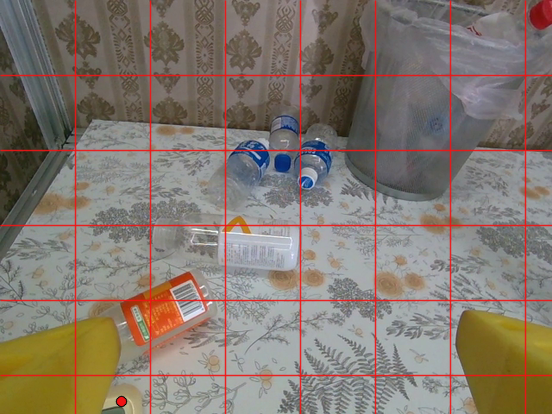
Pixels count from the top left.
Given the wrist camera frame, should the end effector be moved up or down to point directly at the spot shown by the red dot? down
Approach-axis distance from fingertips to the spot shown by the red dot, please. ~0.123 metres
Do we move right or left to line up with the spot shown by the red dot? left
